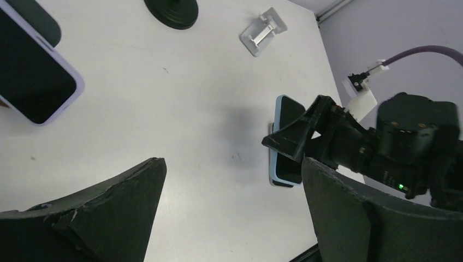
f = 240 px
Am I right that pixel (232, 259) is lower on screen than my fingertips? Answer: yes
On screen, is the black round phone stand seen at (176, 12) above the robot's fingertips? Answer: yes
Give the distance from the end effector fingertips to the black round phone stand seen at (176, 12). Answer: 0.419 m
